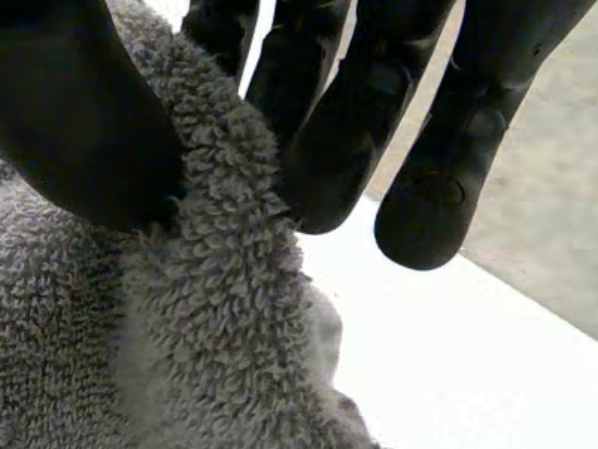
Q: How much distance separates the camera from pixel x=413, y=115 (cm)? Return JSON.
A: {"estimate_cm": 79.3}
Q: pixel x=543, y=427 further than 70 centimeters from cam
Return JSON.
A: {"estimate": false}
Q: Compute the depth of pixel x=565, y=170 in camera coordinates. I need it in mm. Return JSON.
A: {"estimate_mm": 660}
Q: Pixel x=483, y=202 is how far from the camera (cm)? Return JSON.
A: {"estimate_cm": 72.4}
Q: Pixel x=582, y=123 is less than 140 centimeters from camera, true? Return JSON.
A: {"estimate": true}
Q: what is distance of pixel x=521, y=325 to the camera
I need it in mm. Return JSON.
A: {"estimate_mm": 588}
